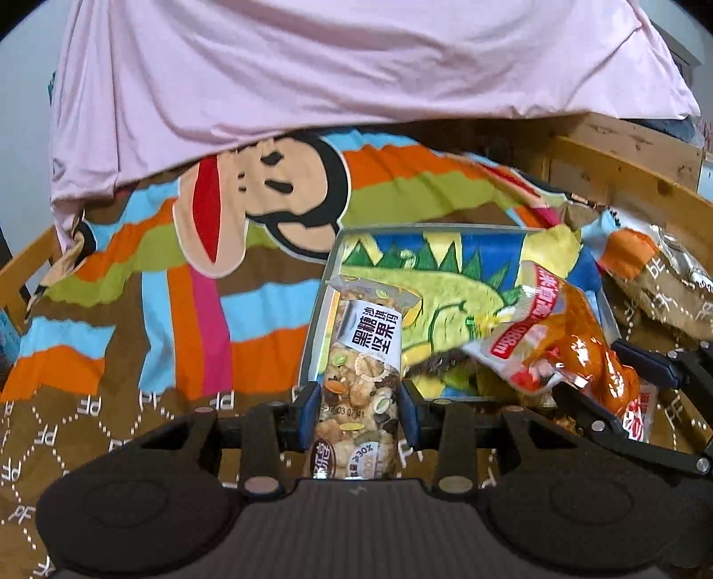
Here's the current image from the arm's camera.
The z-distance from the camera to the tray at column 332, row 263 is 44.5 centimeters.
Measured from the camera, the point at column 145, row 420 is 28.1 centimeters away.
Between the nut bar at column 361, row 383 and the pink sheet at column 357, row 67, the object deeper in the scene is the pink sheet.
Out of the point at column 539, row 393 and the point at column 562, row 274, the one further from the camera is the point at column 562, row 274.
The point at column 451, row 300 is farther from the camera than the point at column 294, row 540 by 36.2 centimeters.
The camera sees the point at column 133, row 389 at a depth of 30.1 centimeters.
